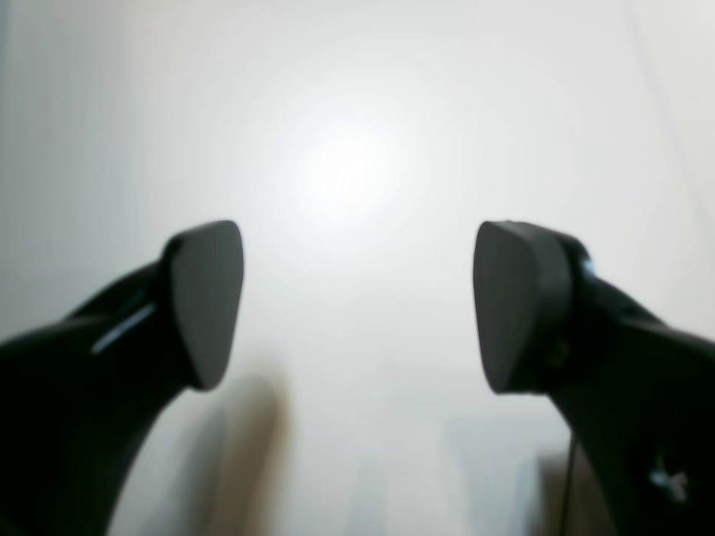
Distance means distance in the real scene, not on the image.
Q: distance between the spot at (x=697, y=163) and the spot at (x=298, y=22)?
A: 13.4 inches
Q: Could you estimate how far the spot at (x=298, y=22) is from the camera?
A: 8.9 inches
Q: How far off is the spot at (x=550, y=325) from whoever took this picture?
A: 2.8 inches
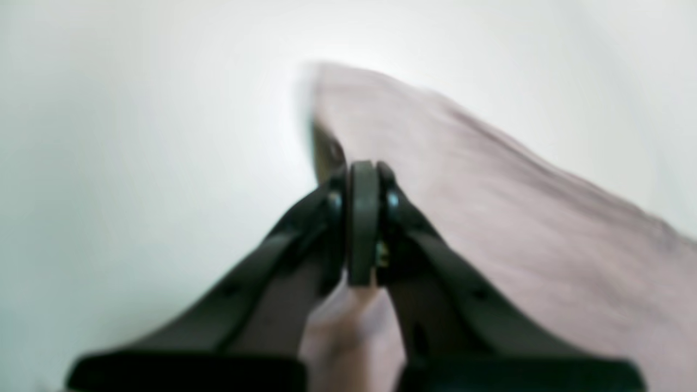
Q: distance between the spot at (x=288, y=265) and the spot at (x=44, y=128)?
A: 5.6 inches
Q: Could you estimate how far the spot at (x=636, y=230) is from the camera?
A: 7.1 inches
Q: How far off is the spot at (x=147, y=104) from whoever took this picture?
A: 5.4 inches
